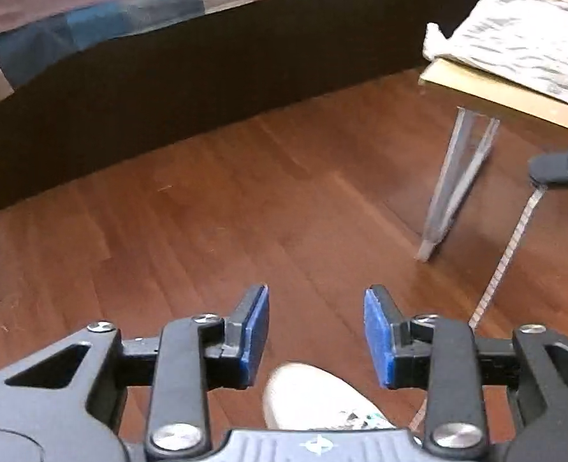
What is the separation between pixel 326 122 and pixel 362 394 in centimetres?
55.9

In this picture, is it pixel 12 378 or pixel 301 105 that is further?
pixel 301 105

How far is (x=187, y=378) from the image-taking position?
0.257 feet

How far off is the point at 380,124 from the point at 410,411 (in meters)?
0.58

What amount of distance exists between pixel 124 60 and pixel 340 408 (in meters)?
0.62

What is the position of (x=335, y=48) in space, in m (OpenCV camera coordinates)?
(0.104, -0.375, 0.930)

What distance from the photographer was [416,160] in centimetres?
81.8

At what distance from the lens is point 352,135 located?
0.88 metres

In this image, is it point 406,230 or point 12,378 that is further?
point 406,230

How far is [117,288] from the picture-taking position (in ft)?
2.11

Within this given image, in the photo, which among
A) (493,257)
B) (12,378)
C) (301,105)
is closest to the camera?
(12,378)

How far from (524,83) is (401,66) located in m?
0.72

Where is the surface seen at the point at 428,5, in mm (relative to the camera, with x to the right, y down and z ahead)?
(329, -513, 971)

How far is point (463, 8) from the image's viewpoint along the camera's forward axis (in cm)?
103.1

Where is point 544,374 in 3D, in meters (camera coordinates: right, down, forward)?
(0.045, 0.027, 0.073)

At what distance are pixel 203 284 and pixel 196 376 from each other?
57.7 cm

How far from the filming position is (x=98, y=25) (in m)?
0.67

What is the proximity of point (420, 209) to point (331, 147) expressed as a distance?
21.2 centimetres

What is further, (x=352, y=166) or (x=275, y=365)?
(x=352, y=166)

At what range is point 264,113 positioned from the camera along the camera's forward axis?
0.95 metres

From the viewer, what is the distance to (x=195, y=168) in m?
0.82

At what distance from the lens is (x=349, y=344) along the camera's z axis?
57.1 centimetres

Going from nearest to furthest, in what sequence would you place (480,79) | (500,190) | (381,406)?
(480,79)
(381,406)
(500,190)
